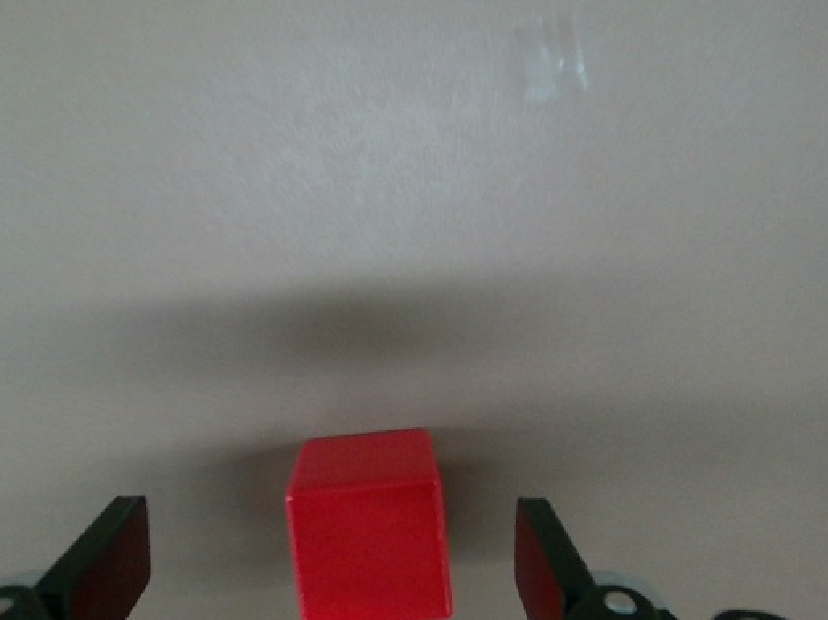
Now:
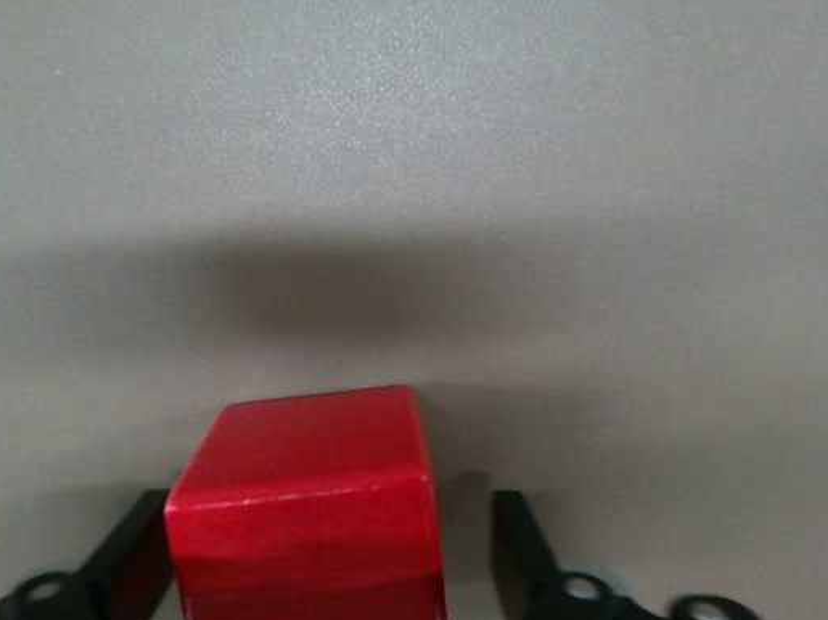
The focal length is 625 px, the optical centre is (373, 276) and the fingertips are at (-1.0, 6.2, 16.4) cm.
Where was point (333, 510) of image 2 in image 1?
[380, 500]
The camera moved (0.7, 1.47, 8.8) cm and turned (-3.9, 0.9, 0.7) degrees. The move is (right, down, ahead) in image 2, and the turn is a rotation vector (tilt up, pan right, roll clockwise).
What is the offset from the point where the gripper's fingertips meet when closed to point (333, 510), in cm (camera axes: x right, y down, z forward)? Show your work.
Same point in image 1: (380, 500)
Lens distortion: small
Corrected for the turn = (380, 500) rotated by (3.9, -0.9, -0.7) degrees = (373, 453)
Parallax in y = 453 - 510 = -57 px
Pixels from centre = 453 - 276 = 177 px
Depth = (focal length * move down - pixels from centre * move ahead) / parallax = (625 * 1.47 - 177 * 8.8) / (-57) = (918.75 - 1557.6) / (-57) = -638.85 / (-57) = 11.2 cm
Right of the camera = (x - centre x) * depth / focal length = (333 - 373) * 11.2 / 625 = -0.7 cm
Down from the camera = (y - centre y) * depth / focal length = (510 - 276) * 11.2 / 625 = 4.2 cm
Offset = (right, down, depth) - fingertips = (-0.7, 4.2, 11.2) - (-1.0, 6.2, 16.4) = (0.3, -2.0, -5.2) cm
Is that point where the fingertips would close? no
